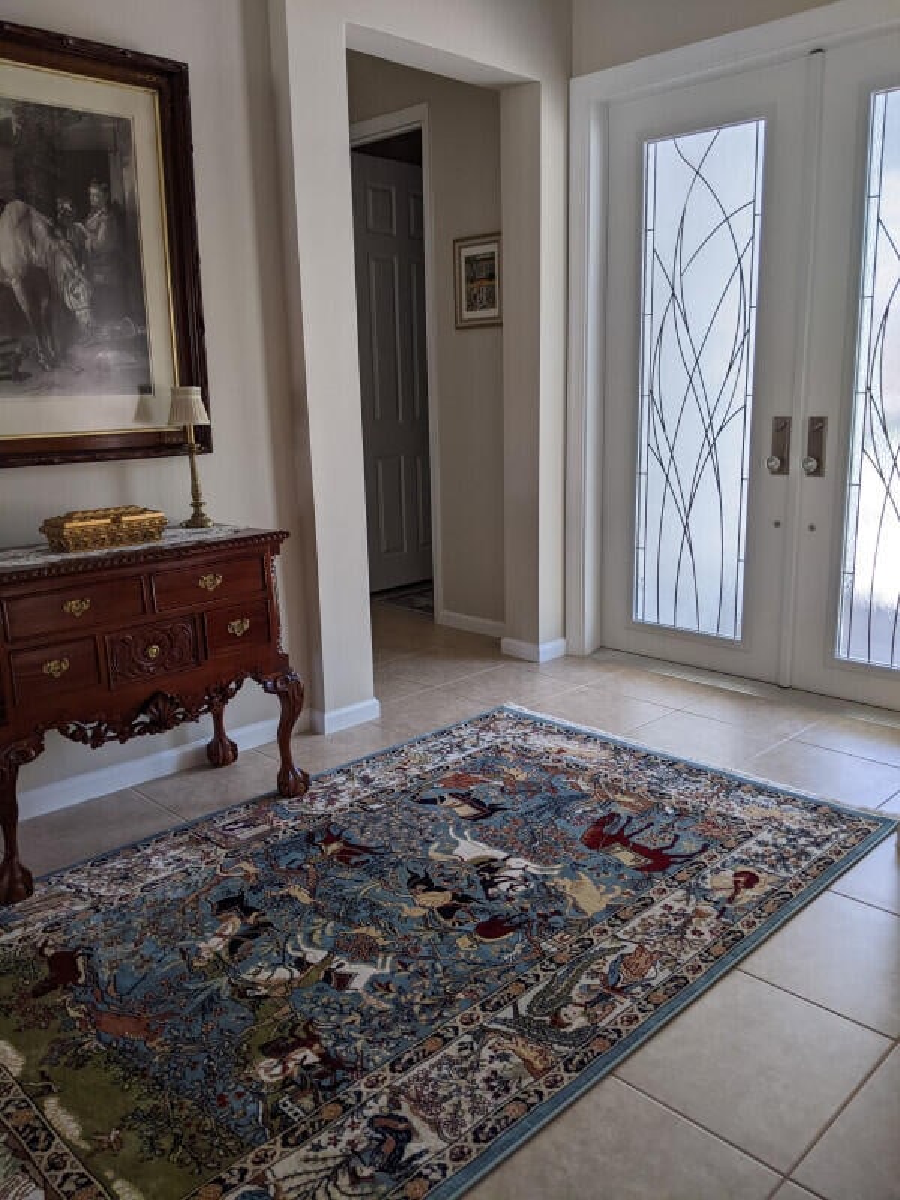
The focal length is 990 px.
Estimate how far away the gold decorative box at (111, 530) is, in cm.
283.8
